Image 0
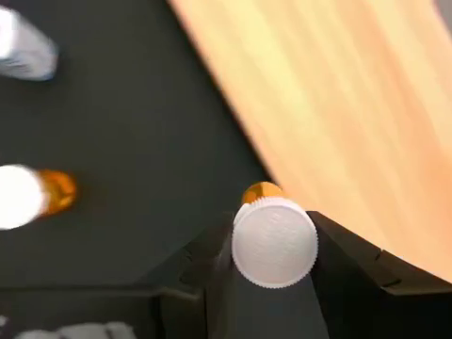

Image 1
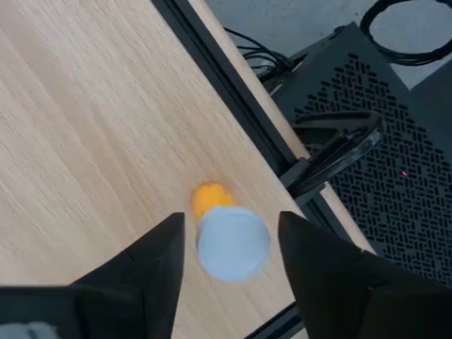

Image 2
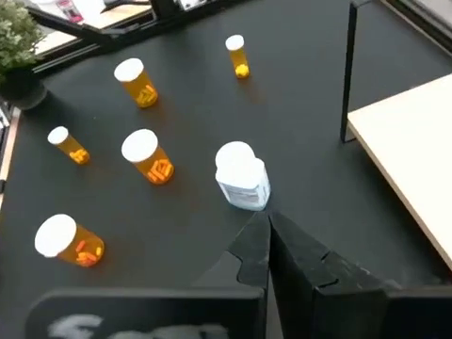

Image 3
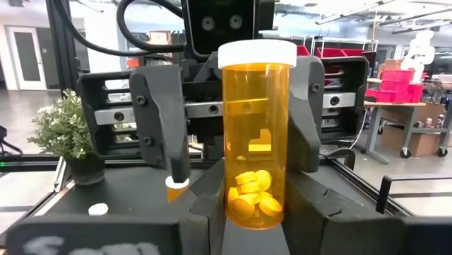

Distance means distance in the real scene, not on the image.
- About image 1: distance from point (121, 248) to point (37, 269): 0.05 m
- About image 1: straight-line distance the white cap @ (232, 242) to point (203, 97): 0.08 m
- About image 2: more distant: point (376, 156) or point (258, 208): Point (258, 208)
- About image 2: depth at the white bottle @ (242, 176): 0.31 m
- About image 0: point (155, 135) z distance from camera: 0.29 m
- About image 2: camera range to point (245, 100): 0.47 m
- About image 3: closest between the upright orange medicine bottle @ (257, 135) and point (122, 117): The upright orange medicine bottle @ (257, 135)
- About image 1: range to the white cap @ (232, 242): 0.11 m
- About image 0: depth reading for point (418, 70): 0.25 m
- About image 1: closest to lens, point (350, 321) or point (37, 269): Point (350, 321)
